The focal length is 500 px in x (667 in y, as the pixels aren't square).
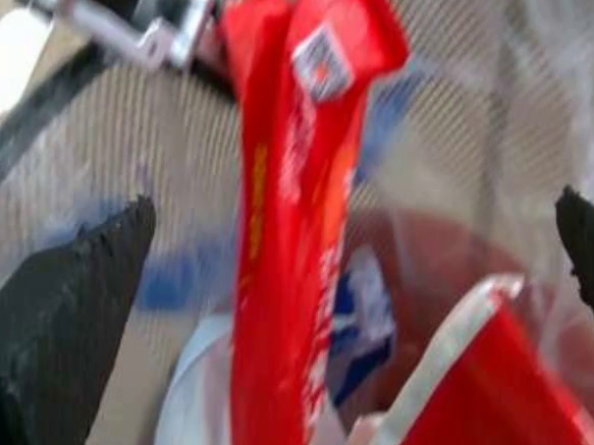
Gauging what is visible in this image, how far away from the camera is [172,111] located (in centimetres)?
20.3

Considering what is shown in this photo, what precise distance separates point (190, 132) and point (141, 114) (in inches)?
0.88

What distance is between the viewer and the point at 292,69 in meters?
0.169

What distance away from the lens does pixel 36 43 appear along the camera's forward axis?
0.902m

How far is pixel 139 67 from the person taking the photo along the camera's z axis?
7.39 inches

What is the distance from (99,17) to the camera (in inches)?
6.05

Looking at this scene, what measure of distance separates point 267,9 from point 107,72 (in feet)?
0.197

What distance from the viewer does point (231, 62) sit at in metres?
0.193

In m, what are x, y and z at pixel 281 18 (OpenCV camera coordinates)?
(-0.005, -0.056, 0.181)

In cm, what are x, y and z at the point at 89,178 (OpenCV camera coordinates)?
(-7.6, -1.2, 18.5)

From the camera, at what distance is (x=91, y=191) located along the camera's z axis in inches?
7.37

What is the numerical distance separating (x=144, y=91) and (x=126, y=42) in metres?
0.031

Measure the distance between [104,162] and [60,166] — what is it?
0.018 meters

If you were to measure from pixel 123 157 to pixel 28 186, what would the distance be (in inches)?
1.51

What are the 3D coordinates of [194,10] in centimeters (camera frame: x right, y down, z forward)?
(-3.7, -5.8, 18.1)

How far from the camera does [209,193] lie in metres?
0.225

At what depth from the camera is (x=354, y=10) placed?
172 millimetres

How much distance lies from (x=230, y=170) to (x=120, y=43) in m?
0.075
